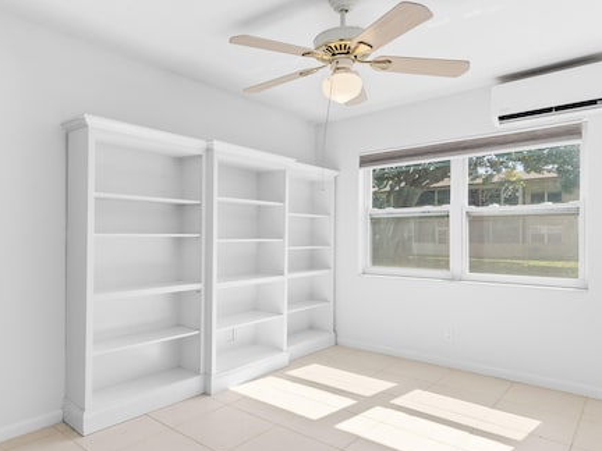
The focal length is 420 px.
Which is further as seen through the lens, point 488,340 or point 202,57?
point 488,340

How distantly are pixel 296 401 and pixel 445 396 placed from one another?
1193 millimetres

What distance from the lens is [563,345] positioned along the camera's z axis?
3589mm

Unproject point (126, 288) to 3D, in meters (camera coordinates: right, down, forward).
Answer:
(-1.28, 0.46, 3.00)

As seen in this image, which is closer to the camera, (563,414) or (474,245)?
(563,414)

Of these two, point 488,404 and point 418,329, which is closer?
point 488,404

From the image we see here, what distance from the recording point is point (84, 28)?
9.00ft

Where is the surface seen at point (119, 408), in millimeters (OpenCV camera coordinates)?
(-1237, 1244, 2771)

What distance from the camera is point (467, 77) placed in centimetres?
374

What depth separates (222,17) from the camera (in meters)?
2.65

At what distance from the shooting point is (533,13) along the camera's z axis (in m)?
2.70

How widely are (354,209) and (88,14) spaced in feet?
10.4

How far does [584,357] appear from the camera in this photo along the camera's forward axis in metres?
3.50

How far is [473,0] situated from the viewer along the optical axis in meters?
2.53

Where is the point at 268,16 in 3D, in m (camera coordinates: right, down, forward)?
(-0.21, -1.30, 2.63)

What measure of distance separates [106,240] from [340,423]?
83.5 inches

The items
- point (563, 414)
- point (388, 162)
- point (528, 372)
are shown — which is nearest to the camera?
point (563, 414)

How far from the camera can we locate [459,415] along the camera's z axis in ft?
10.1

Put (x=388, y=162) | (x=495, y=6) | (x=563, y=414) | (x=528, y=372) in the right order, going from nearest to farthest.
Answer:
(x=495, y=6) → (x=563, y=414) → (x=528, y=372) → (x=388, y=162)

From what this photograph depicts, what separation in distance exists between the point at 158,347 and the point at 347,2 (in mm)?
2843

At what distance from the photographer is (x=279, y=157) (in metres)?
3.96

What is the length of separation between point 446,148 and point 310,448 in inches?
119

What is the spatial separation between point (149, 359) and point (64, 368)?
0.67 m
